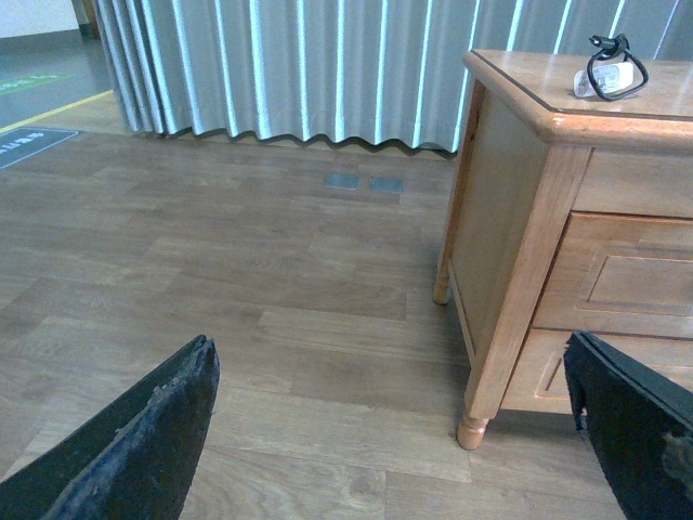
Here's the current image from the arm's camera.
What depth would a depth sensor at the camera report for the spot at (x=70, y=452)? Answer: 6.3 cm
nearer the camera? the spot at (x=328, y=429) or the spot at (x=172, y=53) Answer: the spot at (x=328, y=429)
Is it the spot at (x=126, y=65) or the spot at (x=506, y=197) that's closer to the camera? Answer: the spot at (x=506, y=197)
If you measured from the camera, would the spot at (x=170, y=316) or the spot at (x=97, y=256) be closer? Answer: the spot at (x=170, y=316)
